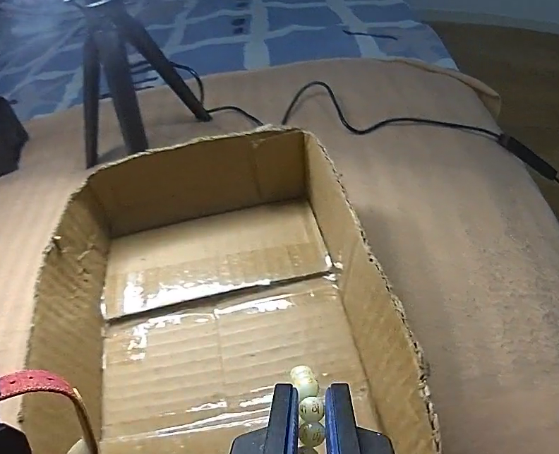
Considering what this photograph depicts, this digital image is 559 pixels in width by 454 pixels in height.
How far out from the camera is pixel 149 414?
21.8 cm

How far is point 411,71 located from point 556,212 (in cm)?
49.4

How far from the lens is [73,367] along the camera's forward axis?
0.711 feet

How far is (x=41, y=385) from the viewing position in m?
0.127

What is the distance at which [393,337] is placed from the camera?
18.3 centimetres

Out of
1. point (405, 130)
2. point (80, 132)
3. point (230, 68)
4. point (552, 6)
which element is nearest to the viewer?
point (405, 130)

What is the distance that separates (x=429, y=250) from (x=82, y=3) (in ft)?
1.050

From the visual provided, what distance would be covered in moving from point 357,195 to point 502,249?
115 mm

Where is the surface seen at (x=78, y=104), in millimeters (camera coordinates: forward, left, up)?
(555, 284, 180)

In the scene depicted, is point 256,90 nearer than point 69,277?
No

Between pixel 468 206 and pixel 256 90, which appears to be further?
pixel 256 90

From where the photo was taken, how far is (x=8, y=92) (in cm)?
66.0

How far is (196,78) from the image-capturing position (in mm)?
506

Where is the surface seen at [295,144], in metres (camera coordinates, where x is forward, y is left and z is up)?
(0.293, -0.010, 0.057)

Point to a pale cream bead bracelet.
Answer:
[308,437]

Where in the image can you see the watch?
(38, 437)

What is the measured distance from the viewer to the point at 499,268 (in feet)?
0.872

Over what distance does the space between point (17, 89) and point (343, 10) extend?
1.935ft

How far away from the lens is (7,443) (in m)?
0.109
